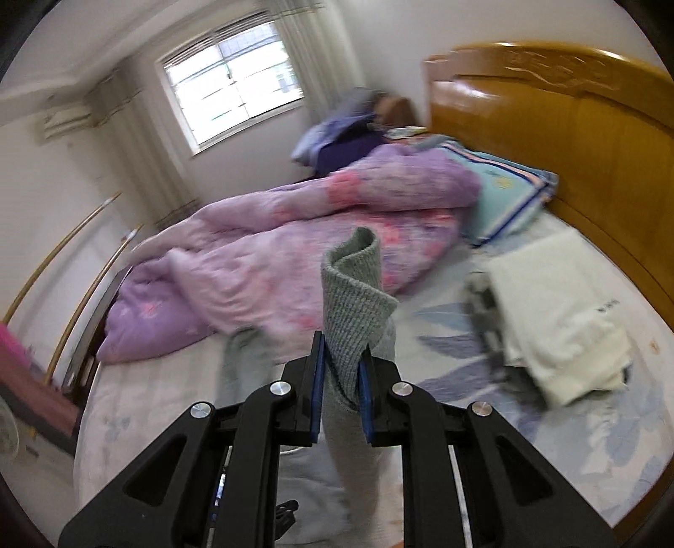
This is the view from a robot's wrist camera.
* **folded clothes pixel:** (555,311)
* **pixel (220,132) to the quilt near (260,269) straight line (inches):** 111.6
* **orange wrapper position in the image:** No orange wrapper visible.
